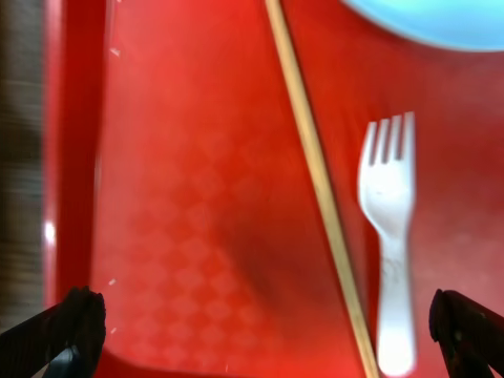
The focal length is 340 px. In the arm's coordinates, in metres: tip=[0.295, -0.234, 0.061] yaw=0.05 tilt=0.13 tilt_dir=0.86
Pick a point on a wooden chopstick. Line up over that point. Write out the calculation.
Wooden chopstick: at (314, 179)
Where the gripper would land: (256, 208)
Error right in the picture ~ 0.027 m
Error up in the picture ~ 0.015 m
Picture right, in the arm's axes = (cos(yaw), sin(yaw)) = (cos(0.05), sin(0.05)) = (0.999, 0.050)
Picture up, in the arm's axes = (-sin(yaw), cos(yaw)) = (-0.050, 0.999)
Move = error right * picture right + error up * picture up = 0.027 * (0.999, 0.050) + 0.015 * (-0.050, 0.999) = (0.026, 0.016) m
New position = tip + move = (0.295, -0.234) + (0.026, 0.016) = (0.321, -0.218) m
Distance to move = sqrt(0.026**2 + 0.016**2) = 0.031 m
Lined up before the move (within 0.02 m)? 0.031 >= 0.02, so no
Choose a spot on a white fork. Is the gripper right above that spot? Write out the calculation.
White fork: at (391, 231)
Where the gripper would land: (256, 208)
Error right in the picture ~ 0.065 m
Error up in the picture ~ -0.012 m
Picture right, in the arm's axes = (cos(yaw), sin(yaw)) = (cos(0.05), sin(0.05)) = (0.999, 0.050)
Picture up, in the arm's axes = (-sin(yaw), cos(yaw)) = (-0.050, 0.999)
Move = error right * picture right + error up * picture up = 0.065 * (0.999, 0.050) + (-0.012) * (-0.050, 0.999) = (0.066, -0.009) m
New position = tip + move = (0.295, -0.234) + (0.066, -0.009) = (0.361, -0.243) m
Distance to move = sqrt(0.066**2 + (-0.009)**2) = 0.067 m
Lined up (within 0.02 m)? 0.067 >= 0.02, so no
